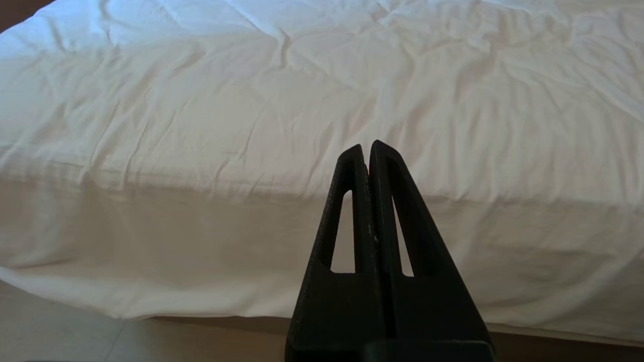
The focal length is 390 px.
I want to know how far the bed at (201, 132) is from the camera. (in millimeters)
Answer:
446 millimeters.
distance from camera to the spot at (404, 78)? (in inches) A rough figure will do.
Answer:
19 inches.
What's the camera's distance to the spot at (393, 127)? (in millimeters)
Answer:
426 millimeters.
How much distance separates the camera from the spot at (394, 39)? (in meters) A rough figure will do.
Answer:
0.57 meters.
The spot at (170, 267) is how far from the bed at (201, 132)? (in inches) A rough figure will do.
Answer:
8 inches.
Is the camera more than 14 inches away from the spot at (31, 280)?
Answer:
Yes.
